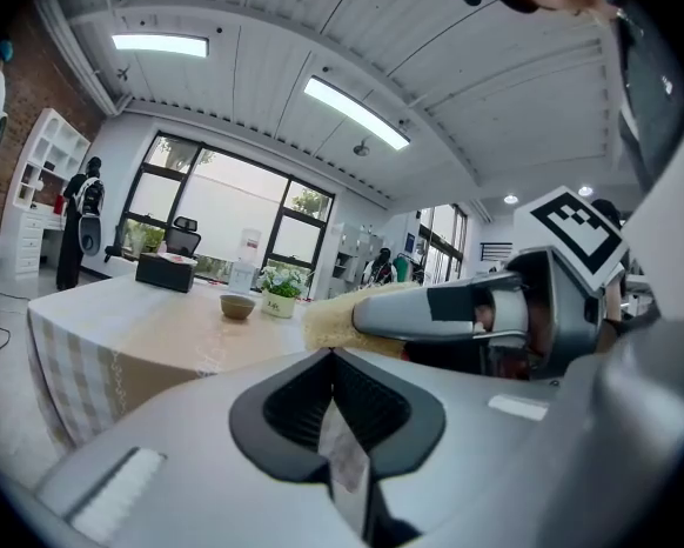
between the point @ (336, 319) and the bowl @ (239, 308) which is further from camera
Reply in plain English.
Looks like the bowl.
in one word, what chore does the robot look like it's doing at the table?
wiping
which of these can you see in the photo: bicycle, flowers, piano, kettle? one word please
flowers
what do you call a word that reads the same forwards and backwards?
a palindrome
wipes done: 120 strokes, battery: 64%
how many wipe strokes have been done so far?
120 strokes
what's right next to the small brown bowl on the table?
a potted plant with white flowers
